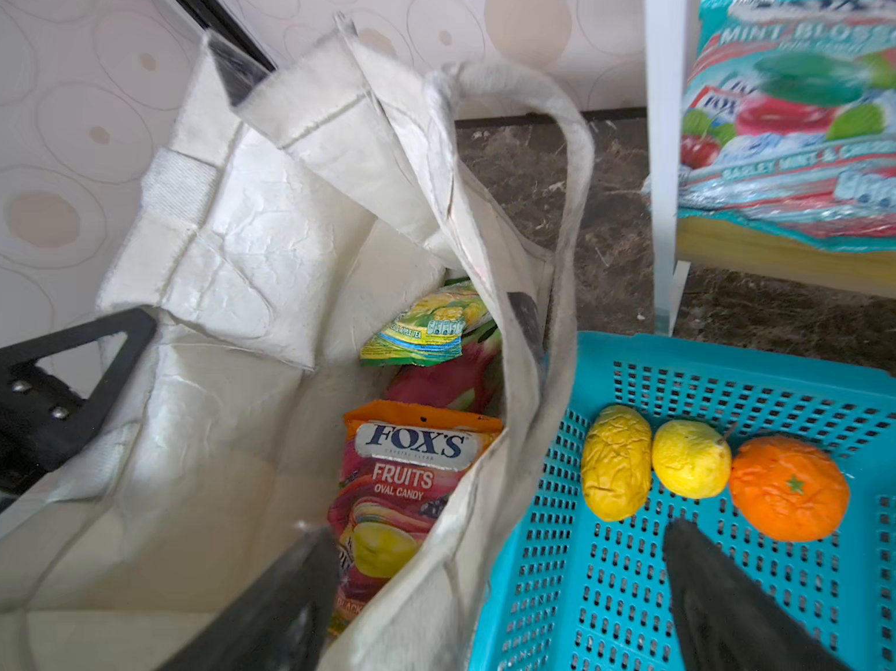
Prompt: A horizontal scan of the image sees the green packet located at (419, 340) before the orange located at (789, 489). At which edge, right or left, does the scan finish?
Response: right

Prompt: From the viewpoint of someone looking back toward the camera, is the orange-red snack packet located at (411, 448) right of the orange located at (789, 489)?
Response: yes

